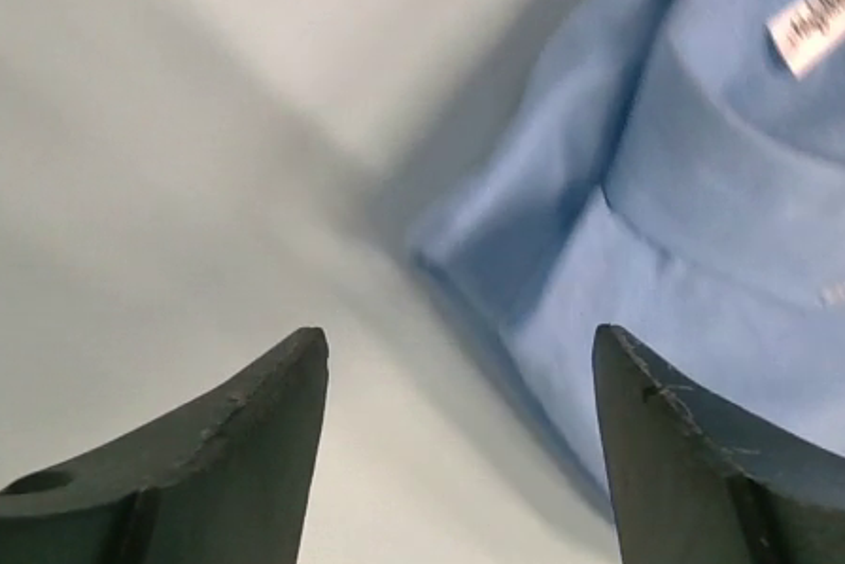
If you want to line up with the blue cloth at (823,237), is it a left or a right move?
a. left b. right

b. right

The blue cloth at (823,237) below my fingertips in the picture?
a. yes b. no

b. no

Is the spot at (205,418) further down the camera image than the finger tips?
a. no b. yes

b. yes

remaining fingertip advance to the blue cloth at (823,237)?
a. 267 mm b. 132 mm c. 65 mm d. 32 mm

c. 65 mm

